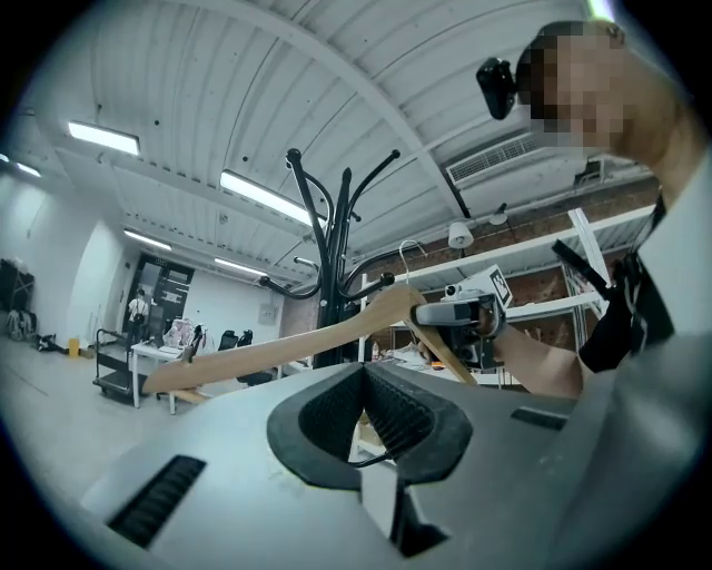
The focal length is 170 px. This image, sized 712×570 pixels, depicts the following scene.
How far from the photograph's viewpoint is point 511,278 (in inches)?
52.25

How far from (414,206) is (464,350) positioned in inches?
85.04

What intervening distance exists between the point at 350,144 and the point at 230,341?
461.3cm

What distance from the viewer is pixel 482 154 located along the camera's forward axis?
100.8 cm

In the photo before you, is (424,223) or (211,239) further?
(211,239)

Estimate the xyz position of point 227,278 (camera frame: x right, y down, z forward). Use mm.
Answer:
(-3878, -142, 4201)

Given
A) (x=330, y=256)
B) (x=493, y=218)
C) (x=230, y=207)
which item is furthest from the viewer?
(x=230, y=207)

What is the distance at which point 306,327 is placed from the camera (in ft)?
12.62

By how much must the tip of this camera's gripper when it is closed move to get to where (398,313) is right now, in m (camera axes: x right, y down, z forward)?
(0.035, -0.021, 0.069)

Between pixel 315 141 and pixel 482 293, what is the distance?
1786 millimetres

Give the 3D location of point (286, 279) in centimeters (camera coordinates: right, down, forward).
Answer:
(-206.9, -10.5, 453.7)

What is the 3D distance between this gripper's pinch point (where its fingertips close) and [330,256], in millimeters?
244

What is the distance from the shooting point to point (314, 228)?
0.883ft

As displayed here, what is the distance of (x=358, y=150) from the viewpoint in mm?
1346

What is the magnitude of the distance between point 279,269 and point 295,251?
1073 mm

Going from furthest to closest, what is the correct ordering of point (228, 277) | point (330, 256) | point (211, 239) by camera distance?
point (228, 277), point (211, 239), point (330, 256)

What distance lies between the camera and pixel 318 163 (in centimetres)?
147.6

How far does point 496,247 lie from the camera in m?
1.50

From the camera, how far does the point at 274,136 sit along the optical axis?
1159mm

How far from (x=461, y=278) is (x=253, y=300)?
525.3 centimetres

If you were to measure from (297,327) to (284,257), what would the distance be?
1.83 metres

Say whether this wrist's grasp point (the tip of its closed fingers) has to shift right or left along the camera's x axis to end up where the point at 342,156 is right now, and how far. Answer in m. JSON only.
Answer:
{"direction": "left", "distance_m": 0.178}

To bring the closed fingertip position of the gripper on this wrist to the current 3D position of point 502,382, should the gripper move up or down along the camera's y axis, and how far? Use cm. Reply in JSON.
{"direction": "down", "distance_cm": 56.0}

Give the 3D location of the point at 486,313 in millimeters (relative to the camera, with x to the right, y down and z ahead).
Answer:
(180, 42, 203)

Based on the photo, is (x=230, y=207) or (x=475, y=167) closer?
(x=475, y=167)

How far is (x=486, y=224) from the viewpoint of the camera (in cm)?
163.1

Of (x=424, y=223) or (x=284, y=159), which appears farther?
(x=424, y=223)
